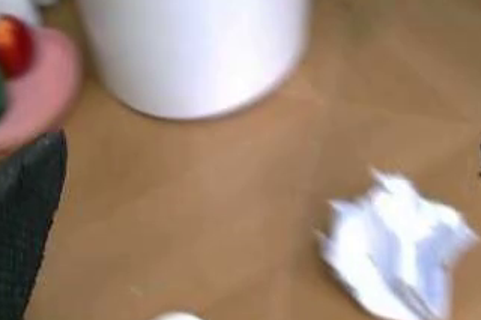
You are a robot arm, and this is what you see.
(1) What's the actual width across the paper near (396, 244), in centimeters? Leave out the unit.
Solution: 12.4
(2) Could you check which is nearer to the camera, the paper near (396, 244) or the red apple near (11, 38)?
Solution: paper
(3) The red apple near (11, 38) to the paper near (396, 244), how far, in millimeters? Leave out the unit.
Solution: 606
